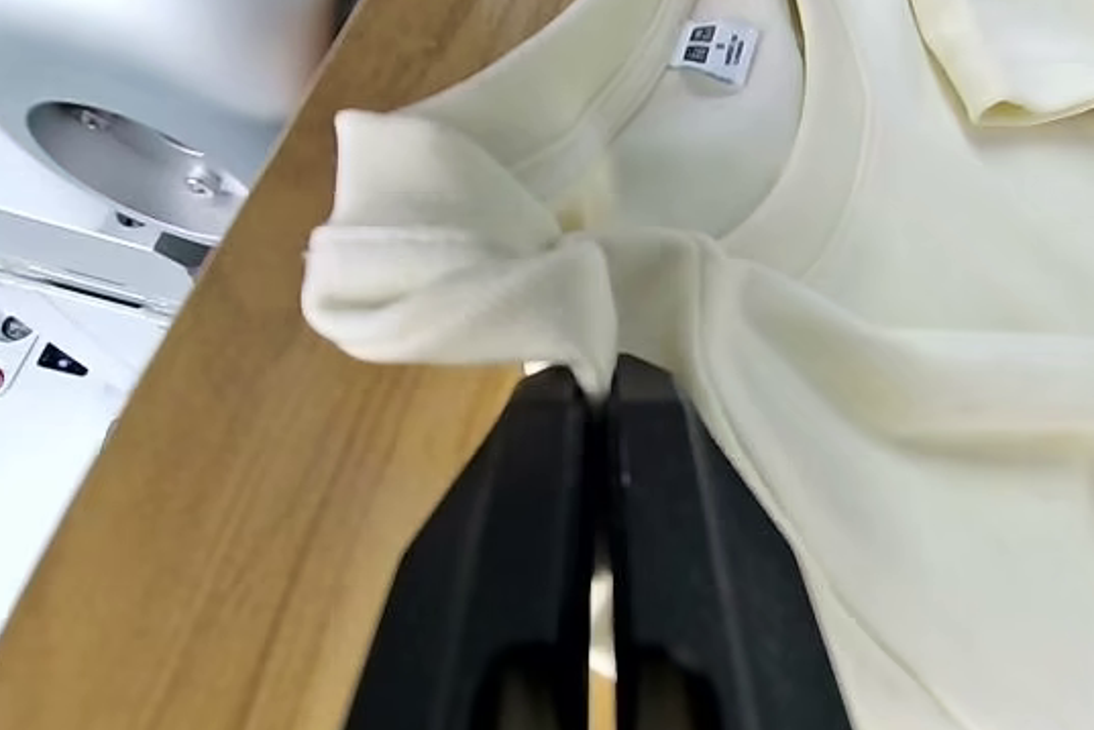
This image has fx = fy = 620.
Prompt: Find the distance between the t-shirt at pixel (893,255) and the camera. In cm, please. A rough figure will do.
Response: 15 centimetres

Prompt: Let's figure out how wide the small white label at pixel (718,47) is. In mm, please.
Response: 19 millimetres

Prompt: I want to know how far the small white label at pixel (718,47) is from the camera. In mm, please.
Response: 157 millimetres

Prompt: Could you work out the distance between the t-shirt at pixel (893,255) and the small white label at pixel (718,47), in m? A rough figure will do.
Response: 0.07 metres

